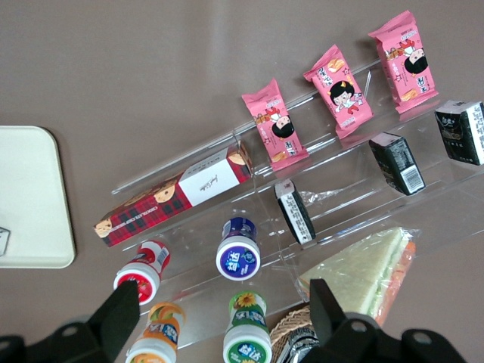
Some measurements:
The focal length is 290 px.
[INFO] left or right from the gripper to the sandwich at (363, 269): right
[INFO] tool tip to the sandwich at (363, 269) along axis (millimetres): 166
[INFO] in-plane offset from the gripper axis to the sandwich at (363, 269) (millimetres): right by 142 / down by 68
